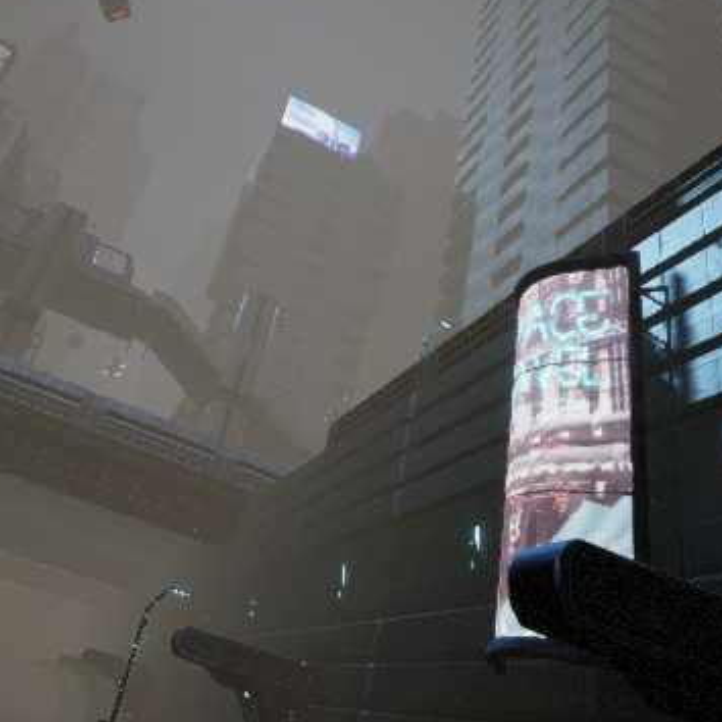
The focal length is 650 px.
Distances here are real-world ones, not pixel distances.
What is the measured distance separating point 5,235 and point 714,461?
4257cm

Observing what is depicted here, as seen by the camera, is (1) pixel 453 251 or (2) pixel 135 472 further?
(1) pixel 453 251

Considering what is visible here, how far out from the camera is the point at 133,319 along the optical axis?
43.6m

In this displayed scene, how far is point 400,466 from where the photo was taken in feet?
54.5

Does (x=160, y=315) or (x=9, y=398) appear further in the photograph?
(x=160, y=315)

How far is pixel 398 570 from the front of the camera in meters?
15.0

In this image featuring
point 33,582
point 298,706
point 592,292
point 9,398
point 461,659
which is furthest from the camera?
point 33,582

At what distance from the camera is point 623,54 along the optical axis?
48.1 m

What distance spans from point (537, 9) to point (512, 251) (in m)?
27.4

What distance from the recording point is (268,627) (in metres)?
20.4

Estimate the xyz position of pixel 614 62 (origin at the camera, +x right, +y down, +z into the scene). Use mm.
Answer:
(16010, -19342, 47021)

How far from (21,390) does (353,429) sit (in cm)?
1365

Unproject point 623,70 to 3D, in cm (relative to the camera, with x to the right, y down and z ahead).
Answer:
(1665, -1893, 4739)

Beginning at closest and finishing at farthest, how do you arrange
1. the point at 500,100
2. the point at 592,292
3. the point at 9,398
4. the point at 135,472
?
the point at 592,292 → the point at 9,398 → the point at 135,472 → the point at 500,100

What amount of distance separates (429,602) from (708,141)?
45202 millimetres

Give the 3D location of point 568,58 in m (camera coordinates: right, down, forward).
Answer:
(14.51, -21.94, 52.03)

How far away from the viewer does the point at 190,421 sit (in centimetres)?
5488

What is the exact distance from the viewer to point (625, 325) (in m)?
11.7

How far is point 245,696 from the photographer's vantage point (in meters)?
15.2

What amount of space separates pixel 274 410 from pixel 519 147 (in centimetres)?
2814

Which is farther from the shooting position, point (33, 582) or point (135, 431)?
point (33, 582)

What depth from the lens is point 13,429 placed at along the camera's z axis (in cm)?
2403

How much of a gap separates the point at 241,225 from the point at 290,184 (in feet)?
28.2
